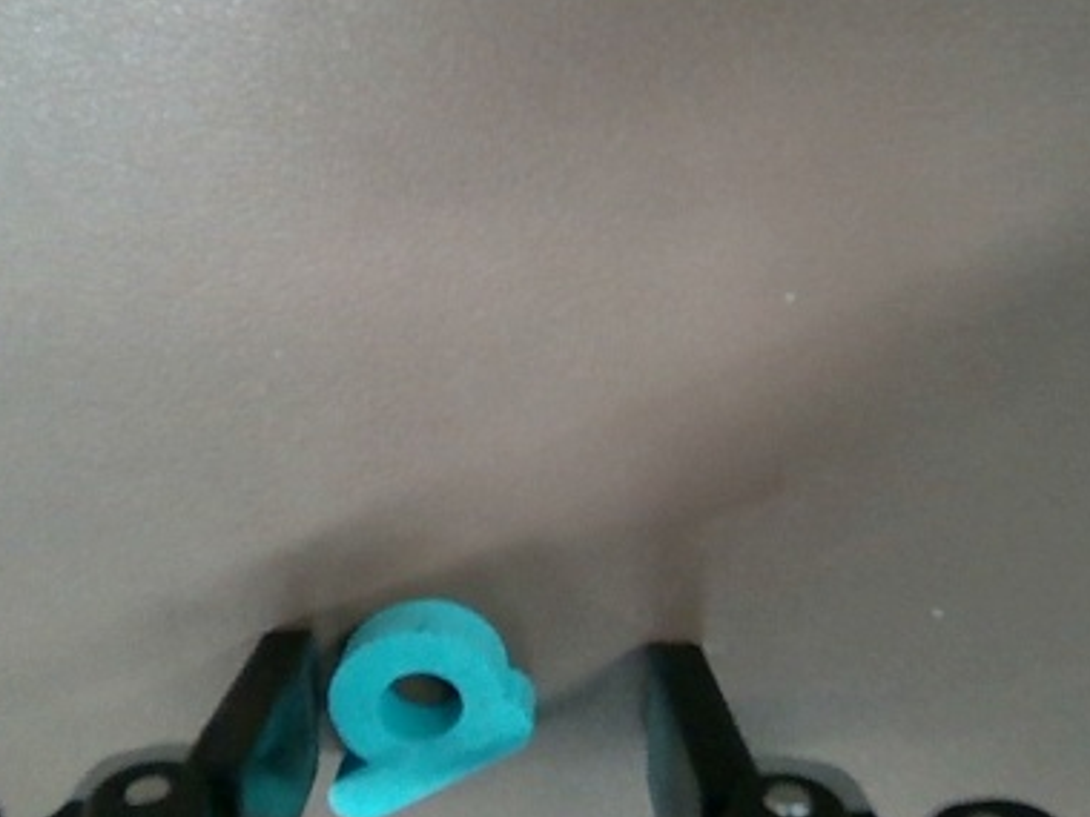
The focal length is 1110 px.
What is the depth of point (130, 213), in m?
0.136
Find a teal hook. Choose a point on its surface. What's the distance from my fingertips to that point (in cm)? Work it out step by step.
Where the fingertips would meet: at (490, 698), depth ≈ 16.4 cm
Teal hook: at (431, 703), depth ≈ 15.3 cm
Forward = object depth − fingertip depth = 15.3 − 16.4 = -1.1 cm
Right of the fingertips ≈ -0.7 cm
Down from the fingertips ≈ -0.3 cm
Straight-line distance = √(forward² + right² + down²) = √((-1.1)² + (-0.7)² + (-0.3)²) = 1.3 cm
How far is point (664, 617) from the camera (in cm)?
15.0
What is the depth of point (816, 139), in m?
0.130
